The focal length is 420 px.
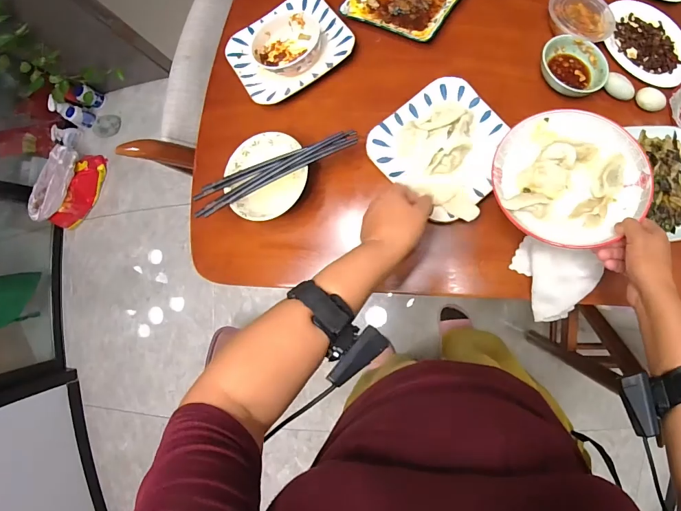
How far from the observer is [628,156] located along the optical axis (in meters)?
0.438

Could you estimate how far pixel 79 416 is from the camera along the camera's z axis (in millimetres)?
1528

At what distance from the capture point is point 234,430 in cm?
29.2

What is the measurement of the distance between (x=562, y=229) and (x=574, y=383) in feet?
3.482

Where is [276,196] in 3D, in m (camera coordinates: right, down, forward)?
(-0.095, -0.087, 0.605)

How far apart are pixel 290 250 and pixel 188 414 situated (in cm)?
36.2

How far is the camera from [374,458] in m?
0.299

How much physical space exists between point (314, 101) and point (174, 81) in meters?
0.278

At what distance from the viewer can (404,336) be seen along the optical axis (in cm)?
132.3

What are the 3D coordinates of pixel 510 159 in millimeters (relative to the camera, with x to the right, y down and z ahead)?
(216, -133, 516)

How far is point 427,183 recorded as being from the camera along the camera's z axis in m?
0.595

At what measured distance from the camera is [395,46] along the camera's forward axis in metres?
0.635

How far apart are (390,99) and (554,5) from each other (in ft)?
1.051

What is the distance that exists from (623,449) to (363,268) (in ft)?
4.889

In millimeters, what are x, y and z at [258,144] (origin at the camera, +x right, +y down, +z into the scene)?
(-125, -164, 601)

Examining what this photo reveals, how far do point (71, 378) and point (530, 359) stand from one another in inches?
75.83

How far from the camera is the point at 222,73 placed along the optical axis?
0.686 metres

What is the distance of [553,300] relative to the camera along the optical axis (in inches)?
21.05
